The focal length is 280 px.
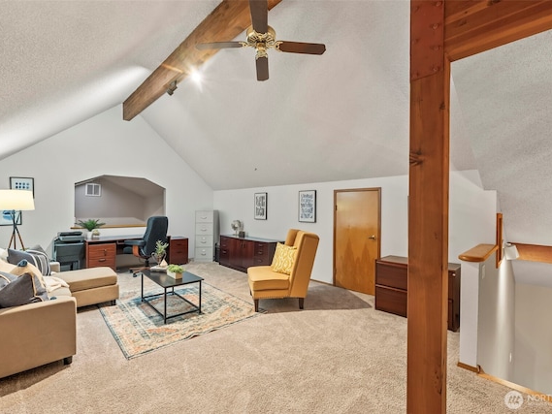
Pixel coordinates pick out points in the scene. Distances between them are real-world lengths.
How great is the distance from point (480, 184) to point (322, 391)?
109 inches

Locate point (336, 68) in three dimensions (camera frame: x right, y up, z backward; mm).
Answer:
(610, 1402, -2799)

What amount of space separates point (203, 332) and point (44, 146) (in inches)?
188

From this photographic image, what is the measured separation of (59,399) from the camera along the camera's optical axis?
1.98 meters

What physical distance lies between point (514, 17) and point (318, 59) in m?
1.92

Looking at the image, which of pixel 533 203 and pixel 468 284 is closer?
pixel 468 284

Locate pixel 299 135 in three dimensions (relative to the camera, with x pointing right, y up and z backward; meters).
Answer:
(0.34, 1.05, -4.05)

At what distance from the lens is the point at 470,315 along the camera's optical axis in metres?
2.39

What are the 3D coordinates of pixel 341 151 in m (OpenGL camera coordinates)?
(0.95, 0.79, -3.96)

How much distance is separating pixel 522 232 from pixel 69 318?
4.98 m

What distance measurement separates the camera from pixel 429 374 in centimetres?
135

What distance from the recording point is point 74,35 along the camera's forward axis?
1.82 m

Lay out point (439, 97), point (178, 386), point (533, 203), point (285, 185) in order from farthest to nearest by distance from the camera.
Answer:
point (285, 185)
point (533, 203)
point (178, 386)
point (439, 97)

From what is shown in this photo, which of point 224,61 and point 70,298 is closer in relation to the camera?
point 70,298

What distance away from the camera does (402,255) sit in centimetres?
398

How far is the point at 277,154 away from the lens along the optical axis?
15.5ft

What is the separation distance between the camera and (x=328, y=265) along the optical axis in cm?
494

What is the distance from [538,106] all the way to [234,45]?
7.78 feet

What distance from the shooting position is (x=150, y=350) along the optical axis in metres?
2.61

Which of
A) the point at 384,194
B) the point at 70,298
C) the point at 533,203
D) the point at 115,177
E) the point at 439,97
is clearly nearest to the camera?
the point at 439,97

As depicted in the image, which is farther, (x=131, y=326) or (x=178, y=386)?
(x=131, y=326)

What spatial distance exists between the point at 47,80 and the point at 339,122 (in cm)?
290

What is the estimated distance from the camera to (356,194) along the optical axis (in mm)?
4524
